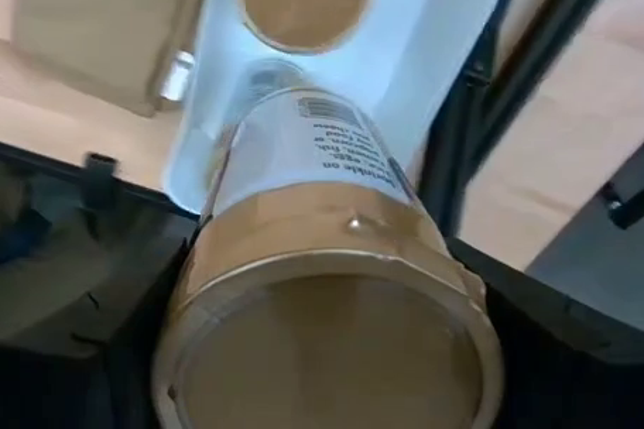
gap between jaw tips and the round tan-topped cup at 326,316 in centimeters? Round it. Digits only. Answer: 4
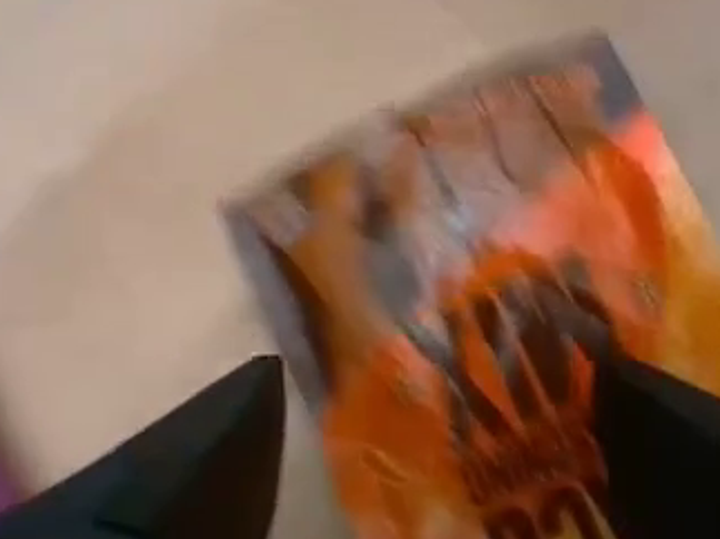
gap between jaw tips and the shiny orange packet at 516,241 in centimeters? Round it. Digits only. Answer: 3
